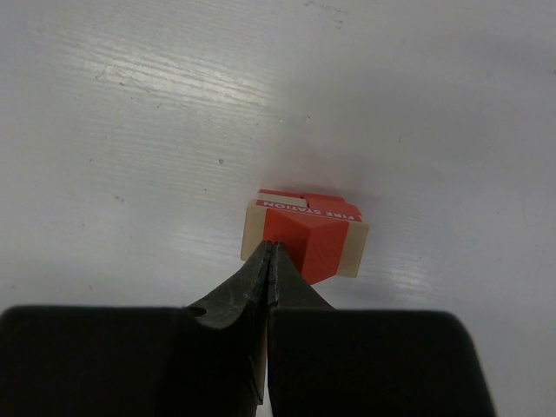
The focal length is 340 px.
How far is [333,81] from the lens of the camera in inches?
8.42

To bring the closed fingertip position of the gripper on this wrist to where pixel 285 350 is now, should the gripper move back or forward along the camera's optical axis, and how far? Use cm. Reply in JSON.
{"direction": "back", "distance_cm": 11.8}

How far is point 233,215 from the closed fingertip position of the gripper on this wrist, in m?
0.10

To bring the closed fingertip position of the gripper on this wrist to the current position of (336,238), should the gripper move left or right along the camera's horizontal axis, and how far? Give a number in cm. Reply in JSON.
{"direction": "right", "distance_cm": 3.0}

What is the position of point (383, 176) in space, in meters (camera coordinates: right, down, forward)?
(0.066, -0.020, 0.231)

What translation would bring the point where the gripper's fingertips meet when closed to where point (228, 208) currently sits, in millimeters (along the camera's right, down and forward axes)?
(-34, -17, 89)

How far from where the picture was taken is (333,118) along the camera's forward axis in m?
0.22

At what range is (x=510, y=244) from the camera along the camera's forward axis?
0.24m

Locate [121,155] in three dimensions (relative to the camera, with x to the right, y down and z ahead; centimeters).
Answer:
(-11.0, -3.4, 22.7)

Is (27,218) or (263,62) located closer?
(263,62)

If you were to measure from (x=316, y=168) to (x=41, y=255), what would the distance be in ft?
0.69

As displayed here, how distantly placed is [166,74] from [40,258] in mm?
165

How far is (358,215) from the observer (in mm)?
179

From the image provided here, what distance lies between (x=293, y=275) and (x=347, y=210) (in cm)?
9.3

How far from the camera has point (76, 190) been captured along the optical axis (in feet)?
0.77

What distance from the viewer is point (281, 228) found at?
0.16 metres

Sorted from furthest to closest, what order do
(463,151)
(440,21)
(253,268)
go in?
(463,151) → (440,21) → (253,268)

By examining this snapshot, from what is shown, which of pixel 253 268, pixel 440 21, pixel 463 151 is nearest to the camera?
pixel 253 268

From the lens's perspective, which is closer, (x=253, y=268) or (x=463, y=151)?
(x=253, y=268)

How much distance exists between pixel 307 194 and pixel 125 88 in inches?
5.32

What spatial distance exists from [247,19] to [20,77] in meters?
0.15

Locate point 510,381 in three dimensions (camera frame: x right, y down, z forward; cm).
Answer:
(18.7, 14.6, 28.0)

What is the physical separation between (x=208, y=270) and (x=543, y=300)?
25.6cm

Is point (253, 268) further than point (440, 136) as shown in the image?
No

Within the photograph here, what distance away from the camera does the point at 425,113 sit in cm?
21.9

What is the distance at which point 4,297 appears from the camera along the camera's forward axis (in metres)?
0.26

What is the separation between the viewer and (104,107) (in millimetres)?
218
